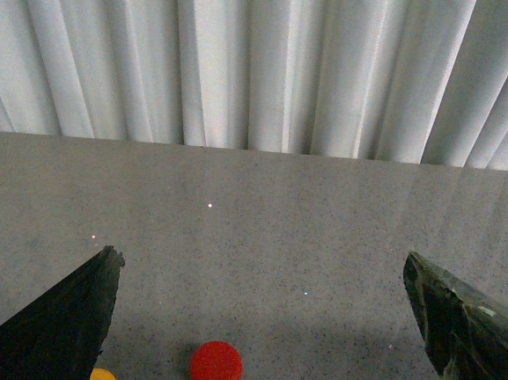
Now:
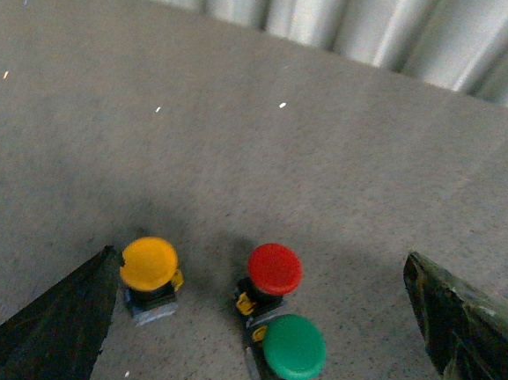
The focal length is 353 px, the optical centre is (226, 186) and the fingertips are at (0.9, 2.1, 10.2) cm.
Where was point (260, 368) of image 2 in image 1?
out of view
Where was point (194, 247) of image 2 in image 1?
[144, 367]
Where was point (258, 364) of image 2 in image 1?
out of view
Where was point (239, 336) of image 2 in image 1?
out of view
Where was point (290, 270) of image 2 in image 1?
[230, 364]
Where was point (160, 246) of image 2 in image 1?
[100, 377]
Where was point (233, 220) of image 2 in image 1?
[180, 328]
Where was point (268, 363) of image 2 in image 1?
out of view
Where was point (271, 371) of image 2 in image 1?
out of view
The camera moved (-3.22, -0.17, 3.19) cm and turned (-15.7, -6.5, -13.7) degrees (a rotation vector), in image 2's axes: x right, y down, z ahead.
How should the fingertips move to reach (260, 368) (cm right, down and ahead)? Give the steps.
Match in image 1: out of view, so can't triangulate
Estimated depth ≈ 23.1 cm
Right of the camera = (x - centre x) * depth / focal length = (260 - 226) * 23.1 / 353 = 2.2 cm
Down from the camera = (y - centre y) * depth / focal length = (368 - 186) * 23.1 / 353 = 11.9 cm
From the fingertips = (right, down, depth) - fingertips = (2.2, 11.9, 23.1) - (0.9, 2.1, 10.2) = (1.3, 9.8, 12.9) cm
Would the fingertips close on that exact spot? no
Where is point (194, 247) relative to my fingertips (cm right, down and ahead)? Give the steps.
Match in image 1: (144, 367)
Lens distortion: small
Without the rotation = (144, 367) rotated by (15.7, 6.5, 13.7) degrees = (165, 239)
Disparity in x = 165 - 194 = -29 px
Pixels from centre = 165 - 226 = -61 px
Depth = (focal length * move right - pixels from centre * move ahead) / disparity = (353 * (-3.22) - (-61) * 3.19) / (-29) = (-1136.66 - (-194.59)) / (-29) = -942.07 / (-29) = 32.5 cm
Right of the camera = (x - centre x) * depth / focal length = (194 - 226) * 32.5 / 353 = -2.9 cm
Down from the camera = (y - centre y) * depth / focal length = (247 - 186) * 32.5 / 353 = 5.6 cm
From the fingertips = (right, down, depth) - fingertips = (-2.9, 5.6, 32.5) - (0.9, 2.1, 10.2) = (-3.8, 3.5, 22.3) cm
Would the fingertips close on that exact spot? no
